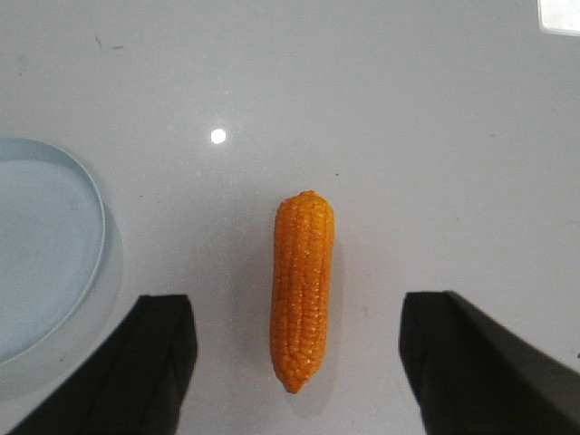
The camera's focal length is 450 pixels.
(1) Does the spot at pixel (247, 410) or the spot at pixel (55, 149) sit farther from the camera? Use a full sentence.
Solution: Between the spot at pixel (247, 410) and the spot at pixel (55, 149), the more distant from the lens is the spot at pixel (55, 149).
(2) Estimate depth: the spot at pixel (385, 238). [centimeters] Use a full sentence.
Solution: In this image, the depth of the spot at pixel (385, 238) is roughly 35 cm.
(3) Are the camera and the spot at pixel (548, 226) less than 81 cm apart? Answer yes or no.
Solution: Yes
